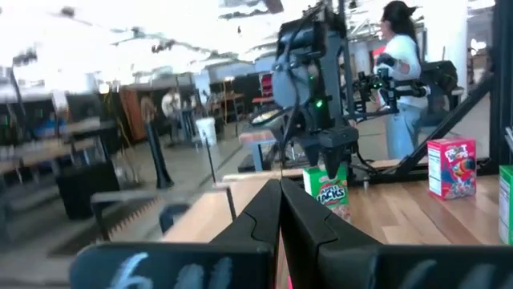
Suppose a toy car drives from the red box at (451, 152) straight to the photo's left side. Does it have to cross the middle of the photo?
yes

To slide the red box at (451, 152) to the nearest side edge of the photo, which way should it move, right or left?
right

